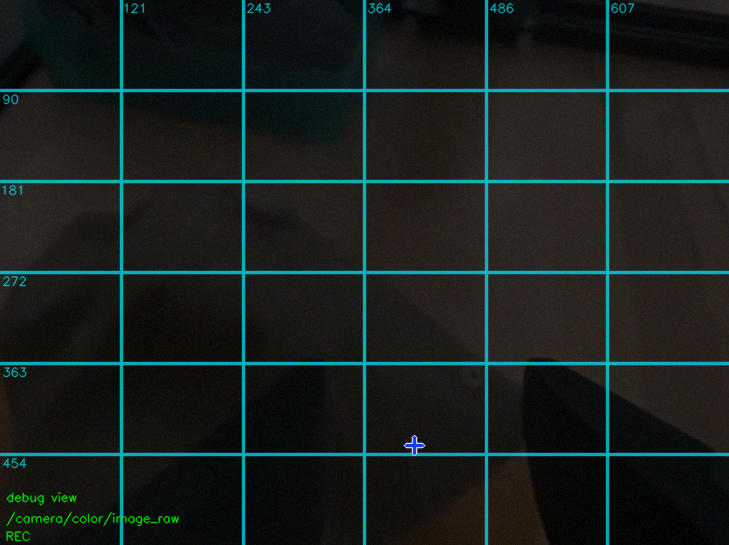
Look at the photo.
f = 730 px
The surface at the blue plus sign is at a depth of 218mm.
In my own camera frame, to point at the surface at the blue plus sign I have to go down.
